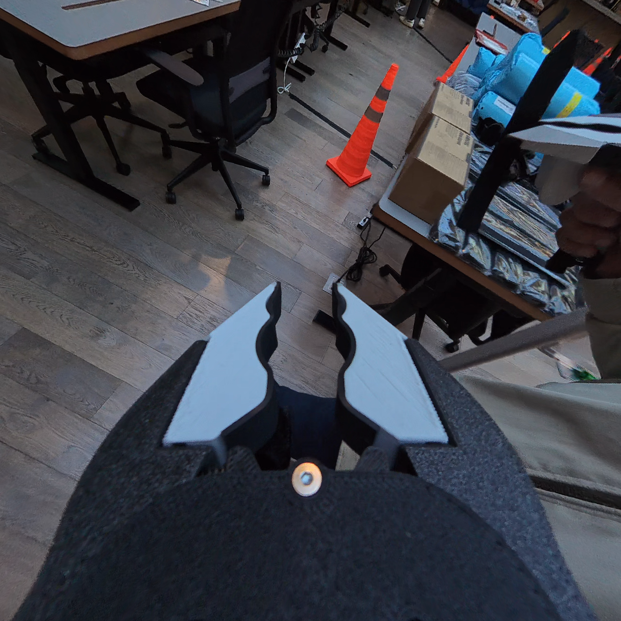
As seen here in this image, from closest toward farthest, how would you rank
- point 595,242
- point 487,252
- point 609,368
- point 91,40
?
point 595,242 < point 609,368 < point 487,252 < point 91,40

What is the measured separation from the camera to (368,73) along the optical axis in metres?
3.244

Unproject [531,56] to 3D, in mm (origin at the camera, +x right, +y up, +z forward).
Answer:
(858, 986, 1011)

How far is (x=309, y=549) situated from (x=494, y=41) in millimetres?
3427

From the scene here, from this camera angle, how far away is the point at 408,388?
0.247 feet

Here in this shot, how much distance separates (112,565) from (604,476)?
1.024 feet

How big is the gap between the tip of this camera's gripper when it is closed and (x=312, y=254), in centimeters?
160.3

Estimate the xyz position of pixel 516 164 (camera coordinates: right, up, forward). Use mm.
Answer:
(715, 506, 903)

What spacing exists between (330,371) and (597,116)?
1273 mm

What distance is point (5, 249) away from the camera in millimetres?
1198

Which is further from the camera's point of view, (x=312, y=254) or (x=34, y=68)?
(x=312, y=254)

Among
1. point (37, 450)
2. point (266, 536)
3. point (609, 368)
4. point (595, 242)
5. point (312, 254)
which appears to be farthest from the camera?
point (312, 254)

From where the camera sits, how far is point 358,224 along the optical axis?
192.9 centimetres

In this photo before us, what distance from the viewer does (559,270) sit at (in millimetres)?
303

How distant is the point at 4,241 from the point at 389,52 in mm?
4989

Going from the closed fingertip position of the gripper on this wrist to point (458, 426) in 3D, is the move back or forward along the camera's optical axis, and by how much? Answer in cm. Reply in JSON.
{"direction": "back", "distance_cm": 8.7}

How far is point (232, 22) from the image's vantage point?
134.0cm

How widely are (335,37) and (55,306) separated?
4441 mm

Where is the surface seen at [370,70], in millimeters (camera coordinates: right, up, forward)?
(763, 3028, 3294)

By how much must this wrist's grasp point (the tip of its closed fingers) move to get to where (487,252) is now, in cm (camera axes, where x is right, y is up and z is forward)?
(50.4, 15.0, 58.9)

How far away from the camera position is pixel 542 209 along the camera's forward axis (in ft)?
2.905

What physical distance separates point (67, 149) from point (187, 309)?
0.960 m

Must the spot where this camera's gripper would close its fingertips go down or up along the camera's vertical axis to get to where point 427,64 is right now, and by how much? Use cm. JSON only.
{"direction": "up", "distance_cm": 378.9}

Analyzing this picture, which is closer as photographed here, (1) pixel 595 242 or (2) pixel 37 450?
(1) pixel 595 242

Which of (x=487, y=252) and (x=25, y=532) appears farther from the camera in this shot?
(x=25, y=532)

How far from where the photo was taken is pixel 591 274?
0.279m

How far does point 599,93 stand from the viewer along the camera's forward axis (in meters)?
1.541
